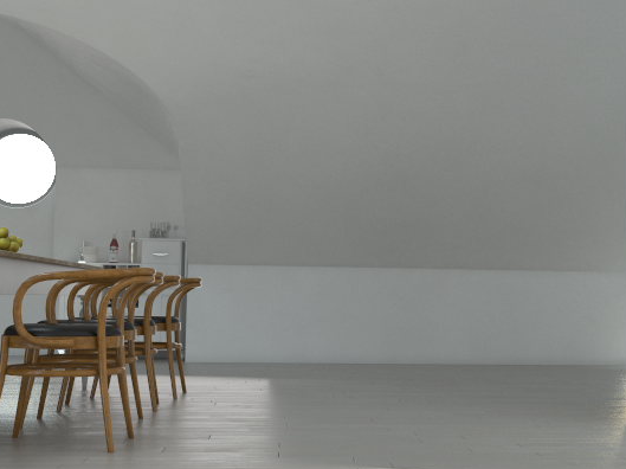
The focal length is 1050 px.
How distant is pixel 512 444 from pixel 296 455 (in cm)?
98

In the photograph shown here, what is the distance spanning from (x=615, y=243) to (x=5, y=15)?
5691 millimetres

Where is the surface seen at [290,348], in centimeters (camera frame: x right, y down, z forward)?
(-21, 107, 992)

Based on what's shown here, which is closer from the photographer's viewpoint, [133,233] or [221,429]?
[221,429]

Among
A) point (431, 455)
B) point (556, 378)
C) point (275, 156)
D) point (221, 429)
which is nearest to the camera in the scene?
point (431, 455)

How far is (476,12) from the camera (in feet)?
25.1

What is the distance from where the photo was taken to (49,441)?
14.8ft

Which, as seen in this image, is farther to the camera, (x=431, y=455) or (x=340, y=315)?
(x=340, y=315)

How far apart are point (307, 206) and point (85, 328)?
203 inches

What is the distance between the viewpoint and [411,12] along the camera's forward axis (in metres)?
7.65

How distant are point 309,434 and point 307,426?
260mm

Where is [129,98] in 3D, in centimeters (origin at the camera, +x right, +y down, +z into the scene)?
(-159, -118, 928)

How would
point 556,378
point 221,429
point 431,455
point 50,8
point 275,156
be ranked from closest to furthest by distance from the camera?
point 431,455 < point 221,429 < point 50,8 < point 556,378 < point 275,156

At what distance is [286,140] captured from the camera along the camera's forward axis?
28.5 ft

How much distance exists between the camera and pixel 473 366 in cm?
965

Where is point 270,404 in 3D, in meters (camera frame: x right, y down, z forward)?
(-0.24, 0.98, 6.09)

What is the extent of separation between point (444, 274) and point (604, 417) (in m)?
4.54

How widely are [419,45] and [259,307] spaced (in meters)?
3.21

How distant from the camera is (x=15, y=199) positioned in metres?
45.4

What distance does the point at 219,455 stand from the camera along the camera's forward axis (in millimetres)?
4130

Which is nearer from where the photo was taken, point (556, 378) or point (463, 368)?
point (556, 378)

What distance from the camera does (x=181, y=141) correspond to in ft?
28.5

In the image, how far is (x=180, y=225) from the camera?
10.7 metres
